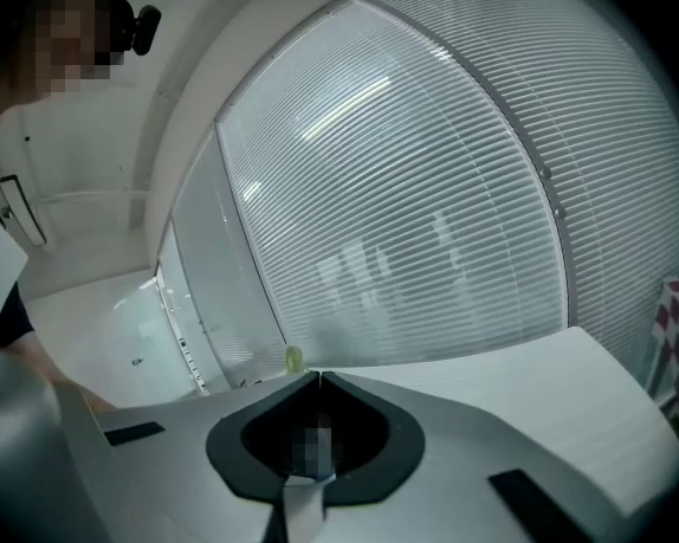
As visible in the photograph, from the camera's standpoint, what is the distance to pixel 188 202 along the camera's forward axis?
3.338ft

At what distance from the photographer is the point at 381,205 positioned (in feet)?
1.664

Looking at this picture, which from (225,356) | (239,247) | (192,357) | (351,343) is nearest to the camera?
(351,343)

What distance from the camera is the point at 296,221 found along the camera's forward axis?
641mm

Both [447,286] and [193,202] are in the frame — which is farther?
[193,202]

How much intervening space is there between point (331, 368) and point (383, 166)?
29.92 inches

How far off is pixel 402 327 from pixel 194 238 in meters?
1.377

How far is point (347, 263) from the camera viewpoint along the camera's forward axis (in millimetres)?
585

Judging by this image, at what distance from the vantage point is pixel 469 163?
0.384m

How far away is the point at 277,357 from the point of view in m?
0.819

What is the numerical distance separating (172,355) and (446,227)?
11.241 feet

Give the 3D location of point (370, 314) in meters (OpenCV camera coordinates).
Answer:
(0.105, 0.141, 0.580)

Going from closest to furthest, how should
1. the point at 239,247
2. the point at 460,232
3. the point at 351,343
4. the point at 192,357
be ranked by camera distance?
the point at 460,232, the point at 351,343, the point at 239,247, the point at 192,357

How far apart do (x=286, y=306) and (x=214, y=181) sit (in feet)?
2.726

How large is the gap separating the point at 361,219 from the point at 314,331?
465 mm

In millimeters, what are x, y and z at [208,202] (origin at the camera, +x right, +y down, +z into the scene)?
(-773, -420, 884)

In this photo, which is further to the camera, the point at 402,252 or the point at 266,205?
the point at 266,205

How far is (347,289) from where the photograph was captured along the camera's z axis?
601 millimetres

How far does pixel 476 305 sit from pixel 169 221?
2238 mm

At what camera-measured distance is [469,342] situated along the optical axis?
0.464 m

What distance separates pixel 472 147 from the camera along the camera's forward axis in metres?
0.368

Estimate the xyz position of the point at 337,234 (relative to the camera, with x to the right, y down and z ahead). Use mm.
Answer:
(-5, -121, 582)

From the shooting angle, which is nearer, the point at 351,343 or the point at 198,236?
the point at 351,343
